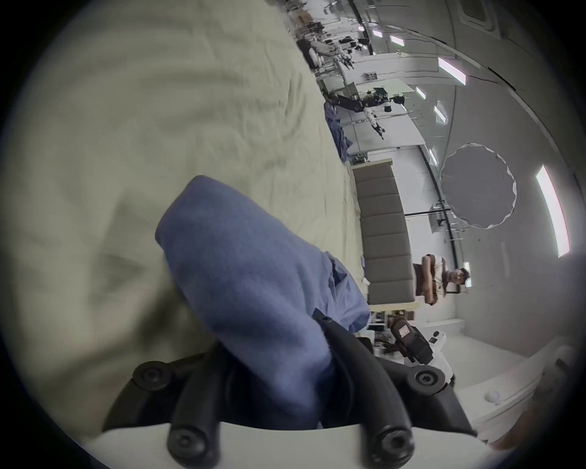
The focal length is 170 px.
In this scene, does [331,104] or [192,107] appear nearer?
[192,107]

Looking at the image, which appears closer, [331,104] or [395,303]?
[395,303]

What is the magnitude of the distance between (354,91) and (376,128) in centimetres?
120.3

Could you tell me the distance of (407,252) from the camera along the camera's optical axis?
101.2 centimetres

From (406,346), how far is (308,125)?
53.6cm

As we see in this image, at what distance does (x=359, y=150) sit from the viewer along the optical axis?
8.855 ft

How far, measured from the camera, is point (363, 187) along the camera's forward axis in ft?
4.277

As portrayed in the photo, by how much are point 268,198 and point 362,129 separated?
3.646m

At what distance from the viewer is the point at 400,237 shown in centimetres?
106.2

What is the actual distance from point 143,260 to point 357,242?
0.980 m

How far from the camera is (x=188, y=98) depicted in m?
0.086

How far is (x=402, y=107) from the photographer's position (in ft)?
8.395

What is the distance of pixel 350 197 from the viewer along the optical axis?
92.0 cm

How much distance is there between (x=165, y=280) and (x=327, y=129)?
74.5 cm

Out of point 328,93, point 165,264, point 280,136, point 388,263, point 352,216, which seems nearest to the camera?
point 165,264

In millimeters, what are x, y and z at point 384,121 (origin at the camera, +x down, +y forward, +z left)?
(-2263, 2668, -1813)

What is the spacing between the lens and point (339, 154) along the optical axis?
798 mm

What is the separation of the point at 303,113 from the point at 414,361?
0.604m

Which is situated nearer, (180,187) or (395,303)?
(180,187)

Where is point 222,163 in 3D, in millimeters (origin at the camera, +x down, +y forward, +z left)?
(-57, 123, 56)

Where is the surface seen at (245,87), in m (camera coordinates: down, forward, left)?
(-0.175, 0.151, 0.056)

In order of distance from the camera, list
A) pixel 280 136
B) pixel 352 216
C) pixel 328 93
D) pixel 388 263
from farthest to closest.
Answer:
pixel 328 93
pixel 388 263
pixel 352 216
pixel 280 136

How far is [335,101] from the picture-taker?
206.3 cm
